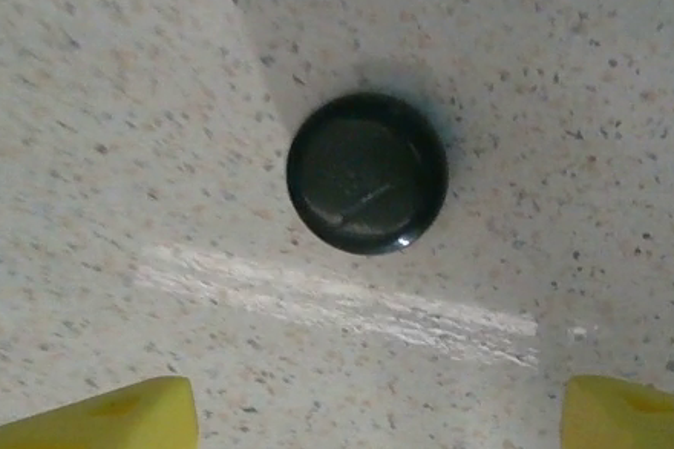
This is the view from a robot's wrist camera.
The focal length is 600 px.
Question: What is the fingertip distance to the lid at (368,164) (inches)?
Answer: 3.5 inches

